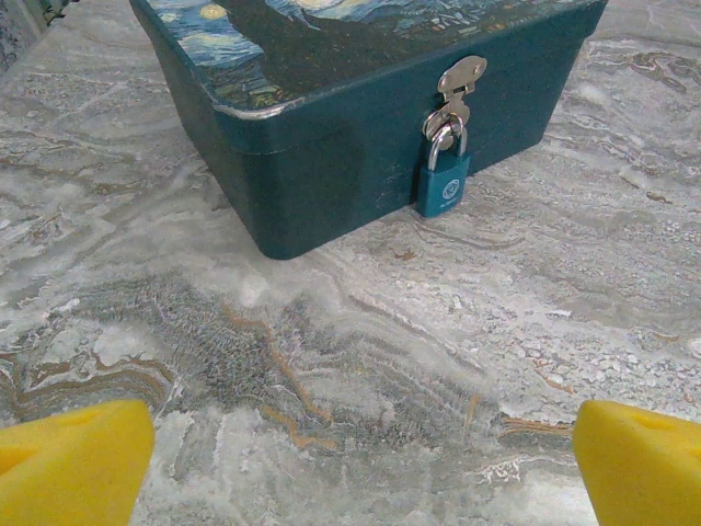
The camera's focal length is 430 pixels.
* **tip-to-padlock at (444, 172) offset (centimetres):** right 4, up 3, forward 11
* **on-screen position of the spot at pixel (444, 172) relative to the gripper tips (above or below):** above
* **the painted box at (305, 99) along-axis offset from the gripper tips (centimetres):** 7
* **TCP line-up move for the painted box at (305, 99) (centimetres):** left 2, up 6
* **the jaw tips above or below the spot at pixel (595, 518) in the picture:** above
